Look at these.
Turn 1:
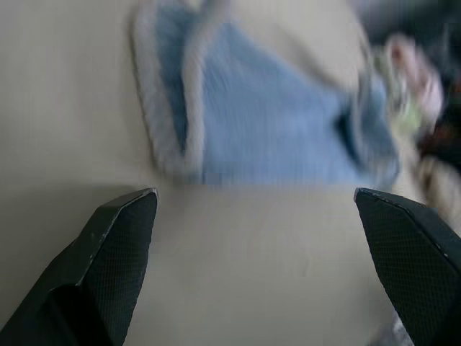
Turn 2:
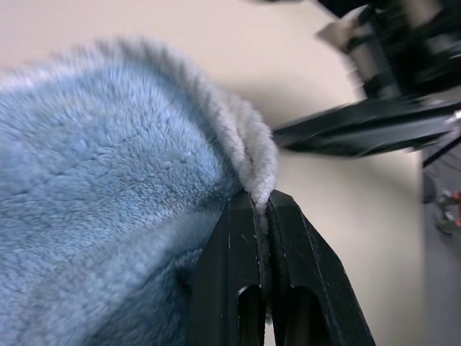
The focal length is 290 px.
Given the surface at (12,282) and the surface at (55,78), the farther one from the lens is the surface at (55,78).
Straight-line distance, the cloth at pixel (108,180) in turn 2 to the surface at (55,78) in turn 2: 1.6 inches.
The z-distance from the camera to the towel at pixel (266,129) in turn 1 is 6.5 inches.
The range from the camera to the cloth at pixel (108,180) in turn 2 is 3.5 inches.
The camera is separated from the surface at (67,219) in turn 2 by 3.3 inches.
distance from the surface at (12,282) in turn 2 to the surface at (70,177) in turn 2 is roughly 1.2 inches
